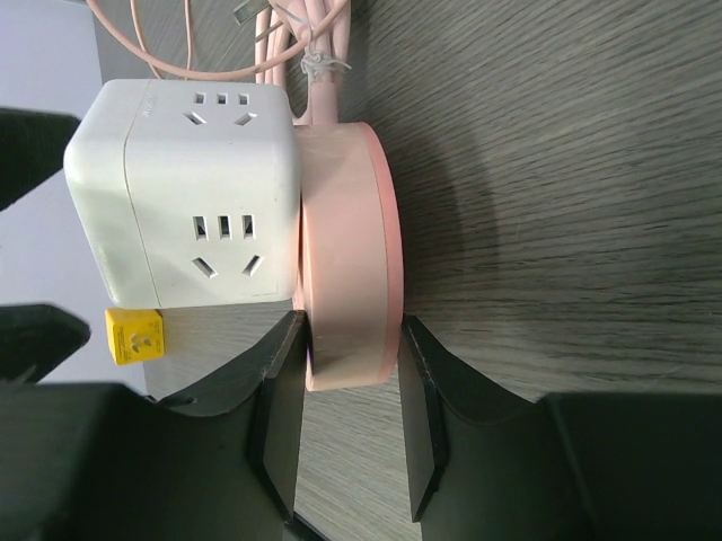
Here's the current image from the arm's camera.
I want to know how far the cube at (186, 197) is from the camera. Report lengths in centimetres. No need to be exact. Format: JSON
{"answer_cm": 11}
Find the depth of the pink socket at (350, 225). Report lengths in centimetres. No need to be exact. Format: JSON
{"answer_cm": 12}
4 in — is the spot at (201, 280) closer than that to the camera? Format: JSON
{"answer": false}
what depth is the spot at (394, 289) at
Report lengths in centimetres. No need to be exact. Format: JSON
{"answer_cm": 13}
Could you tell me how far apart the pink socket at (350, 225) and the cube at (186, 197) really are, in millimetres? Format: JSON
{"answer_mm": 44}
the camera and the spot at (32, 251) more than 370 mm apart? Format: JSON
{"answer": true}
